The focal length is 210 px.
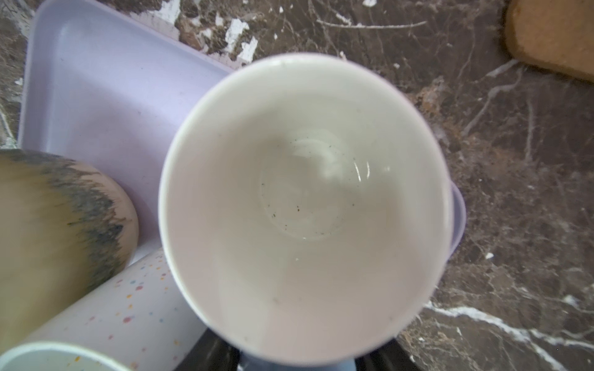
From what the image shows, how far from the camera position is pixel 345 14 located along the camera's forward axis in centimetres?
13.0

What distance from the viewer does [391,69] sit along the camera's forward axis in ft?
0.438

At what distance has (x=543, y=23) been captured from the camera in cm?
11.7

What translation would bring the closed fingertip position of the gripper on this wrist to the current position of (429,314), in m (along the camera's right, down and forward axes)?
(0.107, 0.044, 0.069)

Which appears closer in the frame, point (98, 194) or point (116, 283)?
point (116, 283)

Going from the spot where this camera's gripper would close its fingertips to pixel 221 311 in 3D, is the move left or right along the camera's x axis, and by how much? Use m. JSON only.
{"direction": "left", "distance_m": 0.027}

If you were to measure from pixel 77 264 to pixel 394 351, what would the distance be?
0.490 feet

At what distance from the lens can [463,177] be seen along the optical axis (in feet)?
0.465

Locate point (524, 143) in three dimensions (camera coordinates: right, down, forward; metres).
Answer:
(0.148, -0.026, 0.134)

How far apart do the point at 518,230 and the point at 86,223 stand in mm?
271

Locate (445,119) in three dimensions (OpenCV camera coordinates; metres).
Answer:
(0.098, -0.040, 0.136)

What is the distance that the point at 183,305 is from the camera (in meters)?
0.099

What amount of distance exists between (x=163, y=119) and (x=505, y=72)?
8.90 inches

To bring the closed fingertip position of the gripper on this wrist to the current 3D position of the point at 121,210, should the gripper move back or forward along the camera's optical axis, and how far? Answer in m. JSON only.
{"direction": "forward", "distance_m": 0.041}

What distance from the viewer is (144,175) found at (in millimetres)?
160

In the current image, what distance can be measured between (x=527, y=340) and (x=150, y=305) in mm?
260

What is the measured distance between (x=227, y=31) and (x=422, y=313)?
0.788 feet

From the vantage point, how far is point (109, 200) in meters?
0.129

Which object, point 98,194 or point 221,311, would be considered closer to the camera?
point 221,311

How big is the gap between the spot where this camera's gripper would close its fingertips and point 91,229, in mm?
116

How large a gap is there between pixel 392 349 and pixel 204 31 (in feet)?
0.607

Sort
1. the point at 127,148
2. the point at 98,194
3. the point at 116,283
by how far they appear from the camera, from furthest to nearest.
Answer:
the point at 127,148 → the point at 98,194 → the point at 116,283

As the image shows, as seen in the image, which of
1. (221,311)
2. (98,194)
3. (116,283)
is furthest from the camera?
(98,194)

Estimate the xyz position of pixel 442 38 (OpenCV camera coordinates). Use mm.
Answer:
(90, -84, 128)

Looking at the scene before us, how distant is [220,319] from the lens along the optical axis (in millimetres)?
76

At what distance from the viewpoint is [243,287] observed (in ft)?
0.298

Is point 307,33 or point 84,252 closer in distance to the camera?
point 84,252
